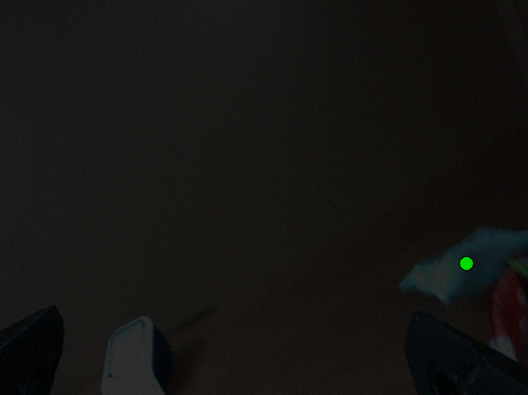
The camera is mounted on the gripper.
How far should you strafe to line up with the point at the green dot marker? 0.242 meters to the right
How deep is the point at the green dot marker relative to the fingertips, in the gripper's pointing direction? around 0.238 meters
